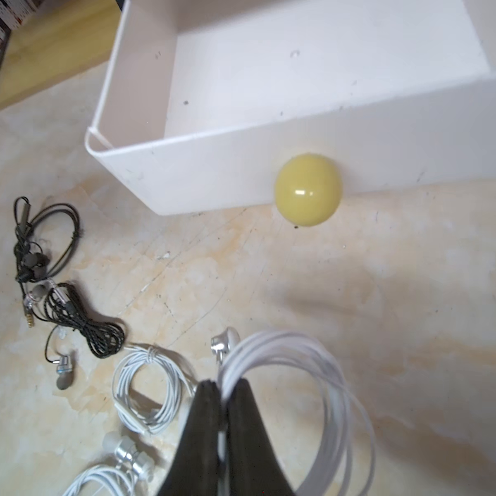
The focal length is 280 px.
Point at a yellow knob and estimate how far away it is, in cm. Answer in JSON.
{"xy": [307, 181], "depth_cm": 11.3}
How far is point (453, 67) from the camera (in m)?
0.148
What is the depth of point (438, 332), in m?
0.173
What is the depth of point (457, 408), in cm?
15.8
